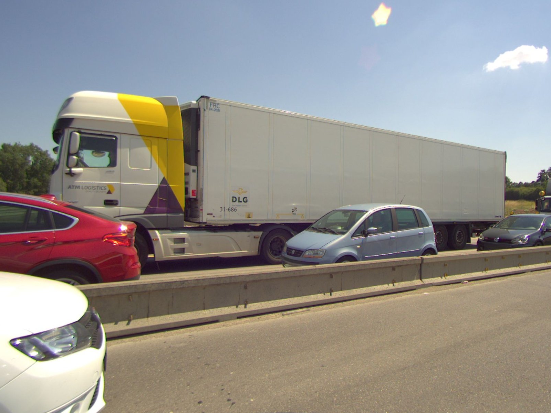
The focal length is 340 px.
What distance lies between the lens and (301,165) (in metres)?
9.44

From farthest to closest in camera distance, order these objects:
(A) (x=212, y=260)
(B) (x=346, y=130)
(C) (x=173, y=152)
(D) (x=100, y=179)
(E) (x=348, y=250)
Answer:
(B) (x=346, y=130)
(A) (x=212, y=260)
(C) (x=173, y=152)
(D) (x=100, y=179)
(E) (x=348, y=250)

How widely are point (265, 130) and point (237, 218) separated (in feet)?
7.65

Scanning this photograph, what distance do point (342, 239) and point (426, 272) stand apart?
1.86m

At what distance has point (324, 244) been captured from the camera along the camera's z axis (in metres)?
6.53

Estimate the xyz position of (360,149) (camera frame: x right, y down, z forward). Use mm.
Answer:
(2662, -1697, 10524)

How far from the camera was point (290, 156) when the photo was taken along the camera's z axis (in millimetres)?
9293

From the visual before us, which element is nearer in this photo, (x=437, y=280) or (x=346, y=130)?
(x=437, y=280)

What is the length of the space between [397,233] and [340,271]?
242 cm

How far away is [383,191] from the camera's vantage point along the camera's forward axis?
11.1m

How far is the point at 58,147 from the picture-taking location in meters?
8.46

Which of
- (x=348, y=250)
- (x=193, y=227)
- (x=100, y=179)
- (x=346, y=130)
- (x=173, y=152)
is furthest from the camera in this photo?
(x=346, y=130)

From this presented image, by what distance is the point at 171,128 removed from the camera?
7829 mm

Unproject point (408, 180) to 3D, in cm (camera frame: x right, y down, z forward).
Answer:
(464, -87, 1164)

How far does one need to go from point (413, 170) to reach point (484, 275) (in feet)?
16.4

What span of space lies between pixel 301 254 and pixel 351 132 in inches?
200

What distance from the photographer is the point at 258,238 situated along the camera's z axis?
8833 mm

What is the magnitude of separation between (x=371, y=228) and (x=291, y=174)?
10.4ft

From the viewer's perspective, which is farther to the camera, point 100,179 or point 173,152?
point 173,152

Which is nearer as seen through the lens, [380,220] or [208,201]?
[380,220]

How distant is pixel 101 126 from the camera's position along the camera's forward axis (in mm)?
7194

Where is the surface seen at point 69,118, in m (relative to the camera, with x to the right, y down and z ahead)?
(-4.13, -1.69, 6.98)

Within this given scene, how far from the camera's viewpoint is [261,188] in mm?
8852
